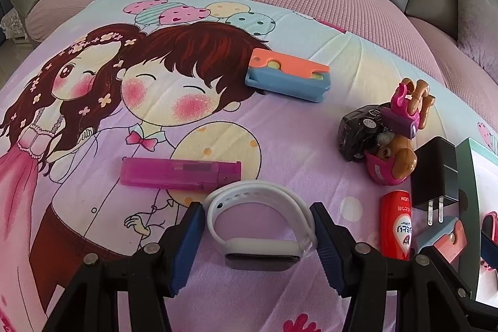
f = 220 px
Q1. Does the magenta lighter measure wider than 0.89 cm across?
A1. yes

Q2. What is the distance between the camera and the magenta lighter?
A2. 12.7 cm

